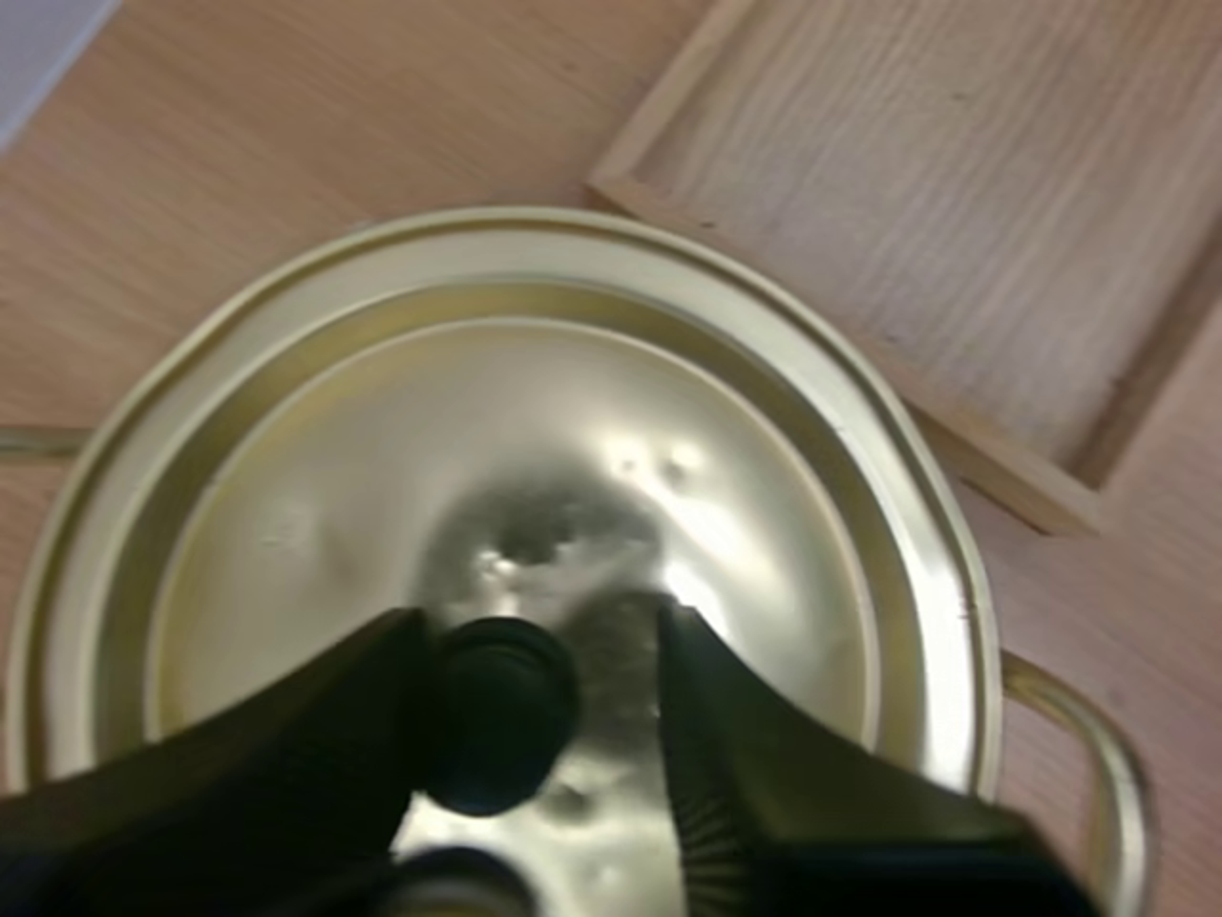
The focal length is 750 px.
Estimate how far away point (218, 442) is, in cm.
13.8
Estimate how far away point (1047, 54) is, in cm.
21.4
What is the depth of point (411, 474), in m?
0.142
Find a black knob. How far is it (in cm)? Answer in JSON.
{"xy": [501, 705], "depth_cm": 11.8}
